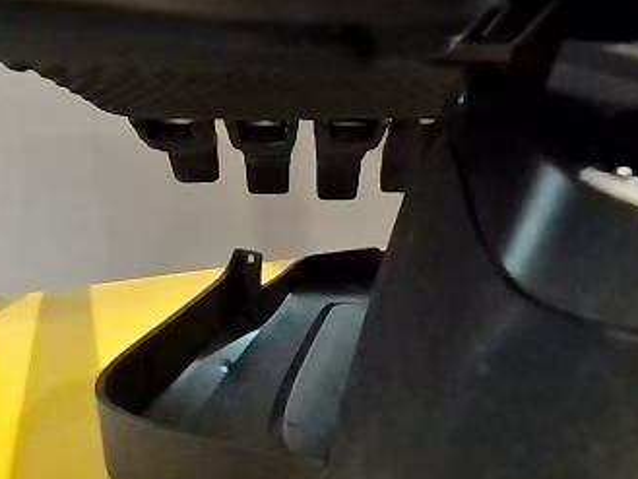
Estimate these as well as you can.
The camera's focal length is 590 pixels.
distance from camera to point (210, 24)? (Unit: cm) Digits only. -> 5.9
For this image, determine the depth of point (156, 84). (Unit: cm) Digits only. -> 7.9
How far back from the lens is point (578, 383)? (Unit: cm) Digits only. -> 6.3
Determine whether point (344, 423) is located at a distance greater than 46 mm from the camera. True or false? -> True.
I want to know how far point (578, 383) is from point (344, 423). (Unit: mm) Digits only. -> 32
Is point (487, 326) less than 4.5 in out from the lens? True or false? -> True.
